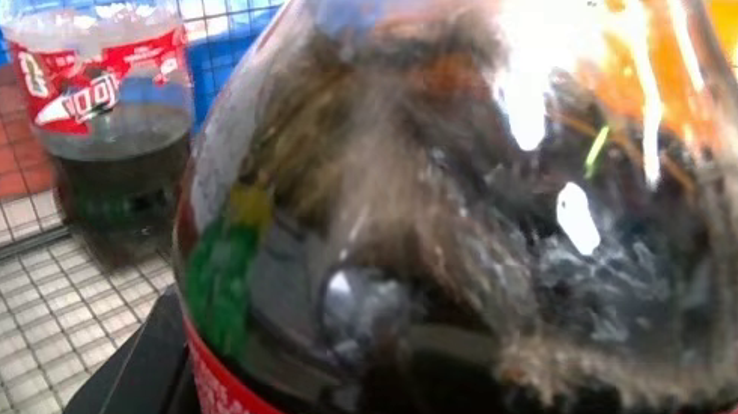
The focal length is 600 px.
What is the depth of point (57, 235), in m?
0.29
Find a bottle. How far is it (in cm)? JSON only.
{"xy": [92, 26], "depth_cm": 21.9}
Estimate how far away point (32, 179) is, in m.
0.30
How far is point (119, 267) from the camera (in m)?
0.28
